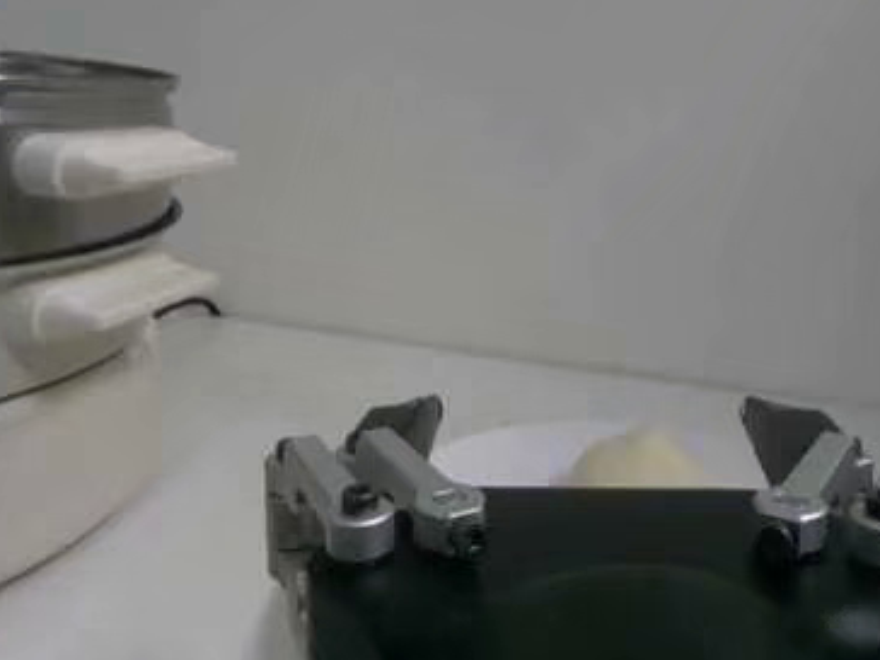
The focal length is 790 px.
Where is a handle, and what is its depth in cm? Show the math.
Pixel: (73, 165)
Edge pixels: (13, 167), (235, 159)
Size in the image = √((235 − 13)² + (167 − 159)²) = 222 px
Real size ≈ 8.7 cm
Depth = focal length × real size ÷ size in the image = 790 × 8.7 ÷ 222 = 31.0 cm
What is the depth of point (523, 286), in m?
0.68
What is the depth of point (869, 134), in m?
0.62
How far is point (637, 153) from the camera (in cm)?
64.3
